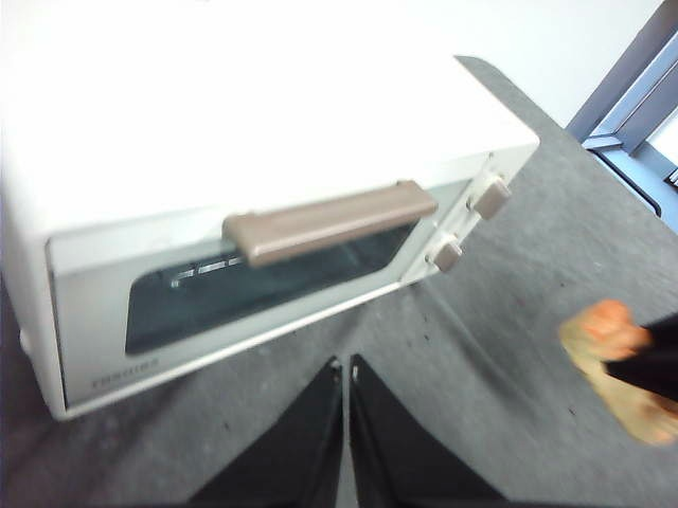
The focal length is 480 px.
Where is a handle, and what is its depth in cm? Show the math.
Pixel: (327, 222)
Edge pixels: (326, 200), (335, 245)
Apparent span = √((335 − 326)² + (245 − 200)²) = 46 px
Real span ≈ 2.7 cm
Depth = focal length × real span / apparent span = 480 × 2.7 / 46 = 28.2 cm
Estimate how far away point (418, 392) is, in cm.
44.4
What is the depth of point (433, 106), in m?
0.367
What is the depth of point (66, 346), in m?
0.249
